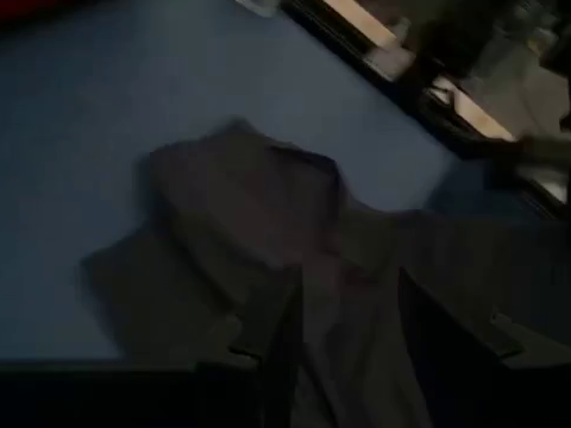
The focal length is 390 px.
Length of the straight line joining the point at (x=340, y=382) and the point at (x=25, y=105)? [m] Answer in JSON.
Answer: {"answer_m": 0.379}
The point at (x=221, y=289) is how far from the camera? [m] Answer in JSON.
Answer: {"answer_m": 0.341}
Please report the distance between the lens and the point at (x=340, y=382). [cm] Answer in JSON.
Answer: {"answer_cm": 32.8}
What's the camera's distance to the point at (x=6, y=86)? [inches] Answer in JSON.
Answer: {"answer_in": 14.9}
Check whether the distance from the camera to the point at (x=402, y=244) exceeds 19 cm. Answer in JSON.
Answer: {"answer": true}
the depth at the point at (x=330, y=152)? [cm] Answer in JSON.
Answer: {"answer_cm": 49.9}
